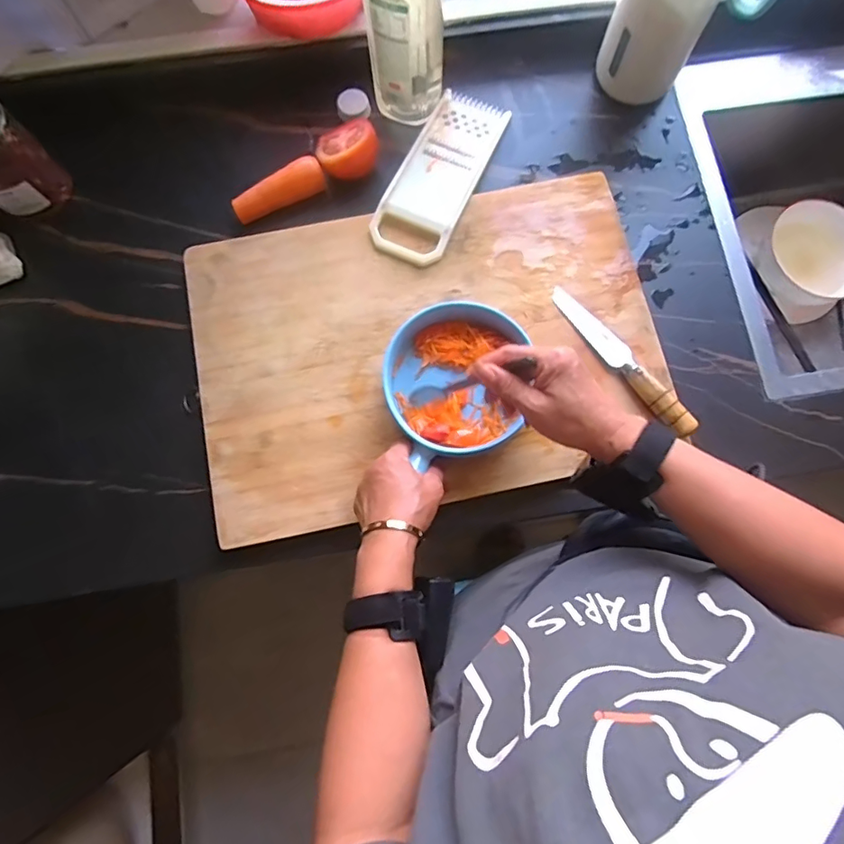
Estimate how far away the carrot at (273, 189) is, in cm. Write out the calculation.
Opposite edges: (234, 212), (322, 168)
Real size ≈ 11.4 cm
Size in the image = √((322 − 234)² + (212 − 168)²) = 98 px
Focal length ≈ 510 px
Depth = focal length × real size ÷ size in the image = 510 × 11.4 ÷ 98 = 59.3 cm
